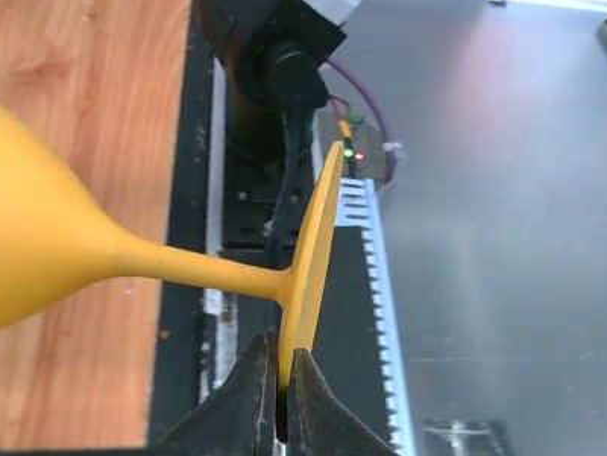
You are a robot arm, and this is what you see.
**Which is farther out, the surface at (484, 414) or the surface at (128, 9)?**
The surface at (128, 9)

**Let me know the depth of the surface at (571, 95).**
59.6 centimeters

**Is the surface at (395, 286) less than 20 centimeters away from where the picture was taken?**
No

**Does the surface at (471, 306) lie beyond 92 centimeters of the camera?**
No

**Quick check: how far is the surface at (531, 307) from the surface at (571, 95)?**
26.8 centimeters

